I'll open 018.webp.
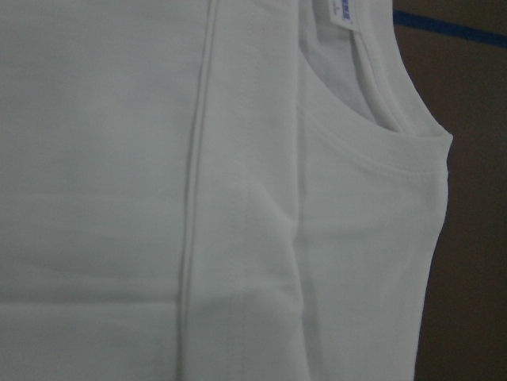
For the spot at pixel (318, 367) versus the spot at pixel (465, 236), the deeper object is the spot at pixel (465, 236).
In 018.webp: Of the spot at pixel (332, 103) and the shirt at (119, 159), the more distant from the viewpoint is the spot at pixel (332, 103).
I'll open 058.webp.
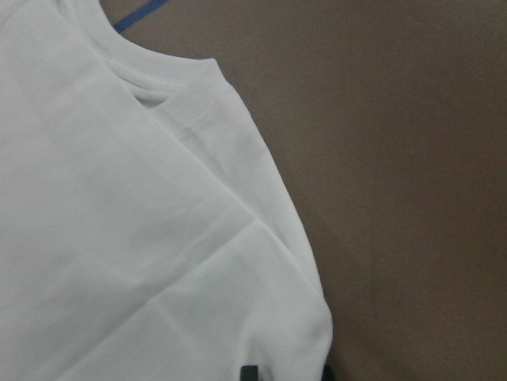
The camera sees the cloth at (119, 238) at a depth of 186 mm.
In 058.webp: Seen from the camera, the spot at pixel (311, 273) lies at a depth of 169 mm.
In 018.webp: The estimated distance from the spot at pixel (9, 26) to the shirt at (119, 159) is 66 mm.
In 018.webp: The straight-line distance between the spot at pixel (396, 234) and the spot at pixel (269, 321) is 86 mm.
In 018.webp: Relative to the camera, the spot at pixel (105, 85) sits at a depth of 154 mm.
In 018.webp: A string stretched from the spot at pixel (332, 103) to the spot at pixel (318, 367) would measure 132 mm.
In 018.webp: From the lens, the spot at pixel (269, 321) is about 165 mm away.
